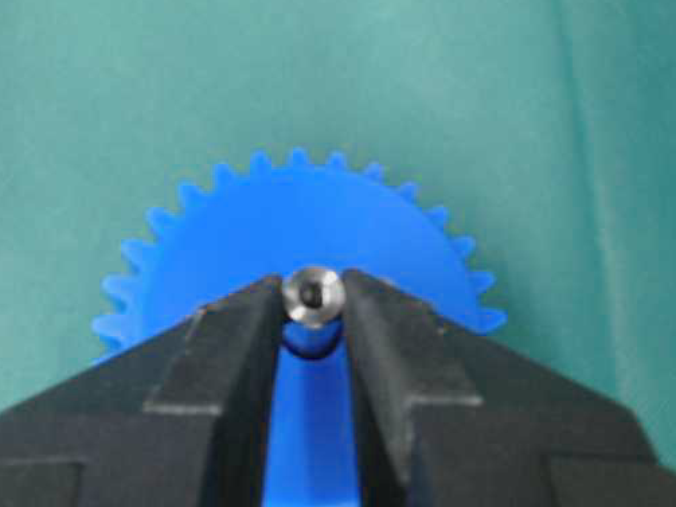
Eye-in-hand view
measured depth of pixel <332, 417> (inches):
7
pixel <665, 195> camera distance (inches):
9
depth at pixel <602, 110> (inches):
10
